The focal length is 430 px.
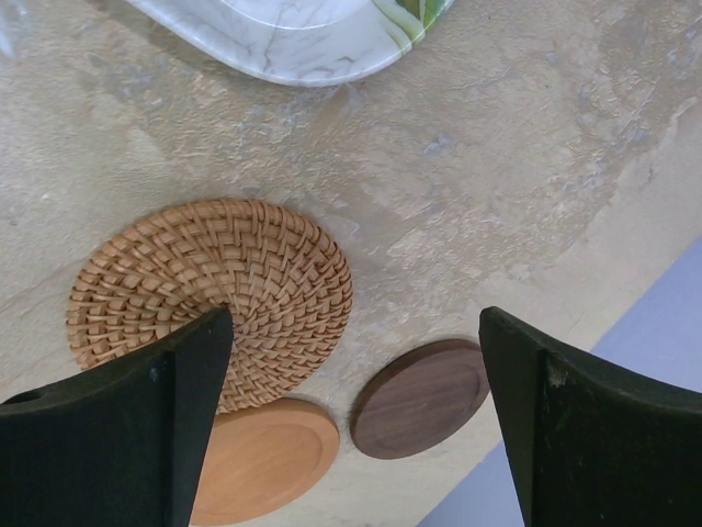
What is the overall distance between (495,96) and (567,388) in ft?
0.361

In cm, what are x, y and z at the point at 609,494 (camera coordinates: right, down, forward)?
(4.4, 3.9, 7.4)

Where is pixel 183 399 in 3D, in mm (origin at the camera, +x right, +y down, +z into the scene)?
(-44, 33, 109)

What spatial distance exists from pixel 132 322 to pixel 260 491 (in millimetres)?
132

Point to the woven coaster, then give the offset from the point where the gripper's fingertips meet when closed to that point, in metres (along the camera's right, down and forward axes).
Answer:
(207, 302), offset (-0.052, -0.004, 0.001)

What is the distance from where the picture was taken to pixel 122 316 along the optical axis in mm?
141

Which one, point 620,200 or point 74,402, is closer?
point 74,402

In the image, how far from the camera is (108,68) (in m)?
0.106

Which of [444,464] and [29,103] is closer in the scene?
[29,103]

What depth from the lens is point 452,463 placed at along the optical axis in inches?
12.50

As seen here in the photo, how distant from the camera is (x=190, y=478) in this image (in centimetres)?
11.2

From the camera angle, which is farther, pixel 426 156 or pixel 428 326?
pixel 428 326

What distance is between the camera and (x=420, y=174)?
0.161 meters

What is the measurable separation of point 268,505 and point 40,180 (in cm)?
20.0

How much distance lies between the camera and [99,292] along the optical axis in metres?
0.134

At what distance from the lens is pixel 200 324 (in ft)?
0.411

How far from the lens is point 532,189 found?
0.621 ft

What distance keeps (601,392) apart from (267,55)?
10.3 centimetres
